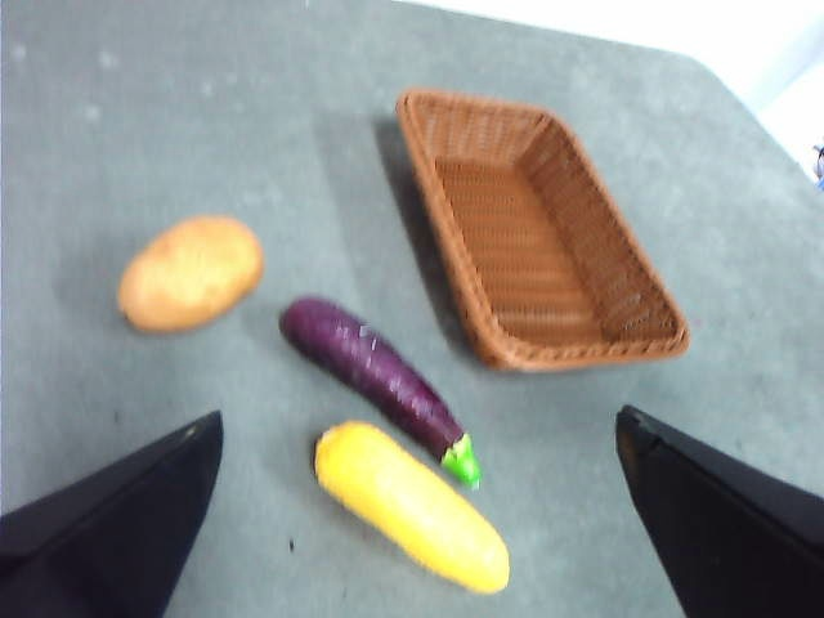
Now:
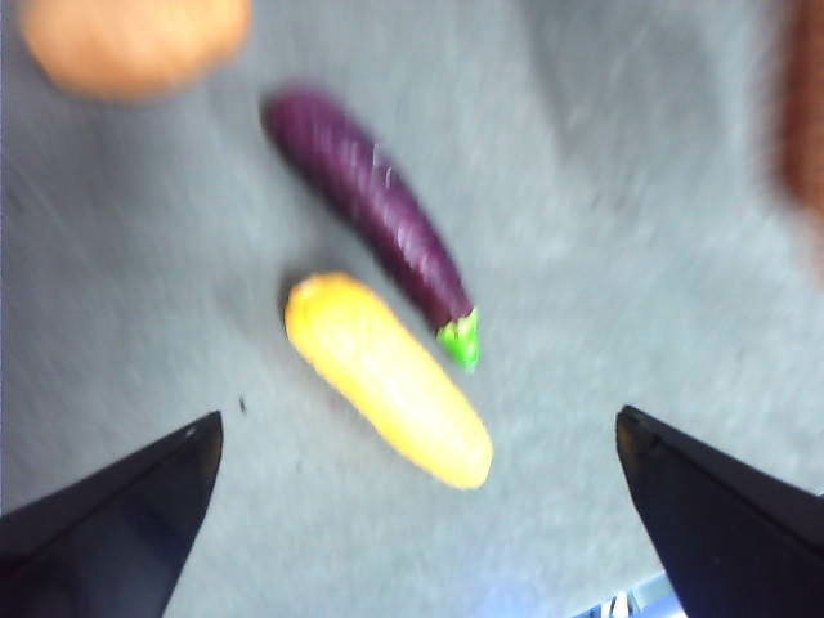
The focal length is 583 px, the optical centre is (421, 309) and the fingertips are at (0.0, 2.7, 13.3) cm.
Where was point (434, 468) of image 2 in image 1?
[458, 573]
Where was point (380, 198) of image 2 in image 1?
[371, 360]
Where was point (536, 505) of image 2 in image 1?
[570, 608]
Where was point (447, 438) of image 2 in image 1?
[461, 539]
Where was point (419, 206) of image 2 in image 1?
[403, 361]
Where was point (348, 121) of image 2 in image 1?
[339, 313]
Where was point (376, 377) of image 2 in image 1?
[390, 494]
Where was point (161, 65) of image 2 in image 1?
[205, 300]
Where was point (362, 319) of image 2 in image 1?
[371, 449]
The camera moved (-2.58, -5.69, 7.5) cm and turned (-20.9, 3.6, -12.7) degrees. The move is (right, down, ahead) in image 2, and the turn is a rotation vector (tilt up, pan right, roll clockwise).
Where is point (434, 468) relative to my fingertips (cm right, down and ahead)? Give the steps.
In image 1: (458, 573)
Lens distortion: small
Without the rotation = (458, 573) rotated by (20.9, -3.6, 12.7) degrees = (388, 343)
Disparity in y = 343 - 468 = -125 px
Pixels from centre = 343 - 309 = 34 px
Depth = (focal length * move down - pixels from centre * move ahead) / disparity = (583 * (-5.69) - 34 * 7.5) / (-125) = (-3317.27 - 255) / (-125) = -3572.27 / (-125) = 28.6 cm
Right of the camera = (x - centre x) * depth / focal length = (434 - 421) * 28.6 / 583 = 0.6 cm
Down from the camera = (y - centre y) * depth / focal length = (468 - 309) * 28.6 / 583 = 7.8 cm
Offset = (right, down, depth) - fingertips = (0.6, 7.8, 28.6) - (0.0, 2.7, 13.3) = (0.6, 5.1, 15.3) cm
If I closed now, would that point be between the fingertips? no
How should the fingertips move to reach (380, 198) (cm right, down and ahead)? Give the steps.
In image 1: (371, 360)
Lens distortion: small
Without the rotation = (371, 360) rotated by (20.9, -3.6, 12.7) degrees = (345, 127)
Disparity in y = 127 - 198 = -71 px
Pixels from centre = 127 - 309 = -182 px
Depth = (focal length * move down - pixels from centre * move ahead) / disparity = (583 * (-5.69) - (-182) * 7.5) / (-71) = (-3317.27 - (-1365)) / (-71) = -1952.27 / (-71) = 27.5 cm
Right of the camera = (x - centre x) * depth / focal length = (380 - 421) * 27.5 / 583 = -1.9 cm
Down from the camera = (y - centre y) * depth / focal length = (198 - 309) * 27.5 / 583 = -5.2 cm
Offset = (right, down, depth) - fingertips = (-1.9, -5.2, 27.5) - (0.0, 2.7, 13.3) = (-1.9, -7.9, 14.2) cm
If I closed now, would that point be between the fingertips? no
